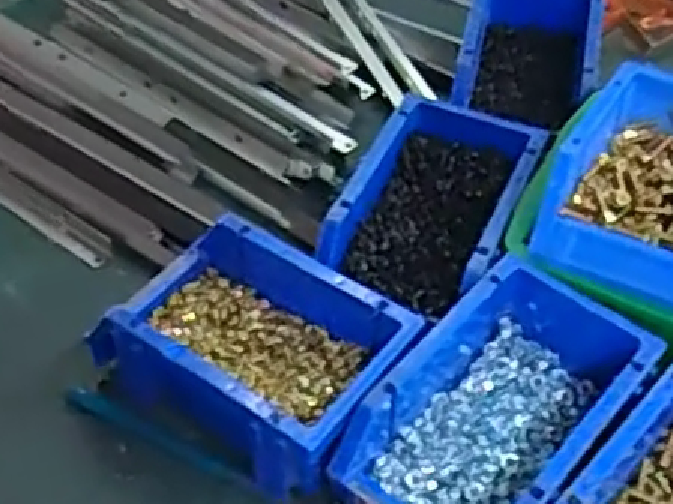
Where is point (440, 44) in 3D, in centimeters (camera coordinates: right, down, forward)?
(9.2, -18.3, 81.0)

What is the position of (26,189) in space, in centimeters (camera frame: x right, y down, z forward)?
(-22.0, -4.5, 66.8)

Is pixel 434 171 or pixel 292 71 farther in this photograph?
pixel 292 71

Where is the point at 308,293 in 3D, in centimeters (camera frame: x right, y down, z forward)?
(-1.6, 2.3, 53.8)

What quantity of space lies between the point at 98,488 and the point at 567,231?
295 mm

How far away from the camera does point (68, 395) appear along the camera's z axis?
537 mm

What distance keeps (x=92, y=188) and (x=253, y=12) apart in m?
0.229

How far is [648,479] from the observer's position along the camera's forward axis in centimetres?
48.9

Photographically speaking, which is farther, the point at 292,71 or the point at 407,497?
the point at 292,71

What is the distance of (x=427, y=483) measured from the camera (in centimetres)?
48.7

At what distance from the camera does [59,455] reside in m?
0.534

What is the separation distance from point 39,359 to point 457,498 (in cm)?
25.6

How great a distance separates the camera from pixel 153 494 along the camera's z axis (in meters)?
0.508

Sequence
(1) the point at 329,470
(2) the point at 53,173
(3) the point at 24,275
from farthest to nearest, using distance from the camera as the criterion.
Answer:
(2) the point at 53,173, (3) the point at 24,275, (1) the point at 329,470

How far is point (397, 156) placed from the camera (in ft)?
1.996

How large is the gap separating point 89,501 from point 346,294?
18.0cm

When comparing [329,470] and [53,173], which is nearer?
[329,470]

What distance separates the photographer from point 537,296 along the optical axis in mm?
555

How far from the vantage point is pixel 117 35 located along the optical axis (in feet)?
2.498

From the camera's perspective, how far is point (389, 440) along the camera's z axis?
49.4 centimetres

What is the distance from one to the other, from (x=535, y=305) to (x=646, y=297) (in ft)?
0.236

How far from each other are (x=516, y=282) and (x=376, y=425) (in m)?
0.127

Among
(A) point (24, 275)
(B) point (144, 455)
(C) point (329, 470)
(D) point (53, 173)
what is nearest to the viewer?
(C) point (329, 470)
